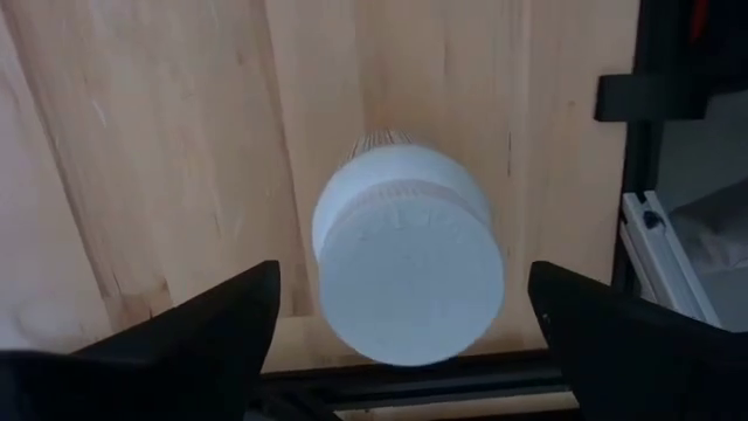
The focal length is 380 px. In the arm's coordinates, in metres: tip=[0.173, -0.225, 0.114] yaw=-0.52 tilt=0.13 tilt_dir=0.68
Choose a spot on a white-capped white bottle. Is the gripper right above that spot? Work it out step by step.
White-capped white bottle: pixel (408, 269)
Where the gripper would land: (411, 280)
Offset right in the image ≈ -0.002 m
Offset up in the image ≈ 0.007 m
Image right, in the arm's axes = (cos(yaw), sin(yaw)) = (cos(-0.52), sin(-0.52)) = (0.868, -0.497)
Image up, in the arm's axes = (-sin(yaw), cos(yaw)) = (0.497, 0.868)
Move = offset right × image right + offset up × image up = -0.002 × (0.868, -0.497) + 0.007 × (0.497, 0.868) = (0.002, 0.007) m
Goal = tip + move = (0.173, -0.225) + (0.002, 0.007) = (0.175, -0.218) m
Distance to move = √(0.002² + 0.007²) = 0.007 m
Lined up (within 0.02 m)? 0.007 < 0.02, so yes
